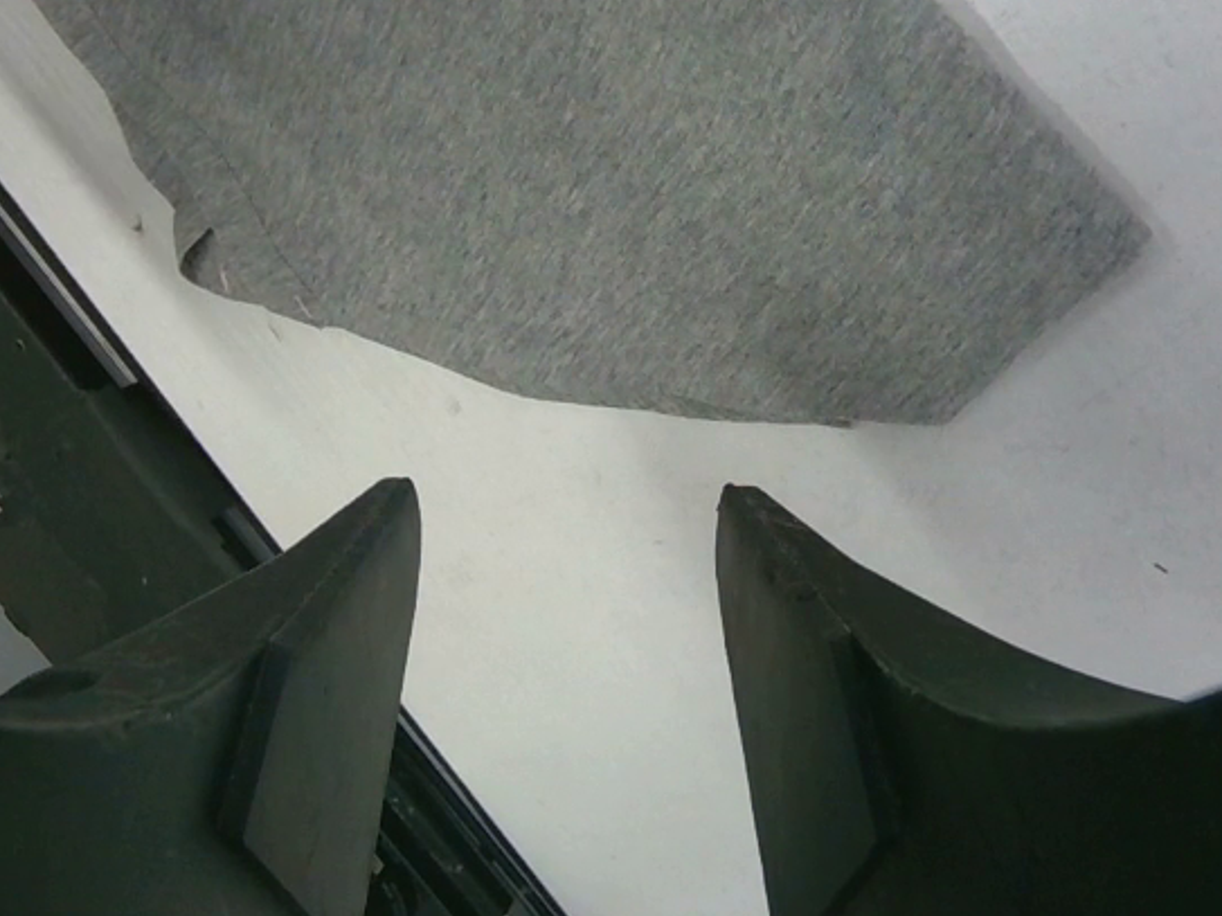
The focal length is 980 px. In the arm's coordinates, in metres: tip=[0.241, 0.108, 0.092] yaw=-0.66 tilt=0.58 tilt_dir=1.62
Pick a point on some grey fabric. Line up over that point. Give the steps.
Grey fabric: at (579, 131)
Spot straight below the gripper: (714, 323)
Gap right in the image: about -0.032 m
Gap up in the image: about 0.040 m
Image right, in the arm's axes = (cos(yaw), sin(yaw)) = (cos(-0.66), sin(-0.66)) = (0.790, -0.613)
Image up, in the arm's axes = (-sin(yaw), cos(yaw)) = (0.613, 0.790)
Move = gap right * image right + gap up * image up = -0.032 * (0.790, -0.613) + 0.040 * (0.613, 0.790) = (-0.001, 0.051) m
New position = tip + move = (0.241, 0.108) + (-0.001, 0.051) = (0.240, 0.159) m
Distance to move = sqrt((-0.001)^2 + 0.051^2) = 0.051 m
Lined up before the move (within 0.02 m)? 0.051 >= 0.02, so no
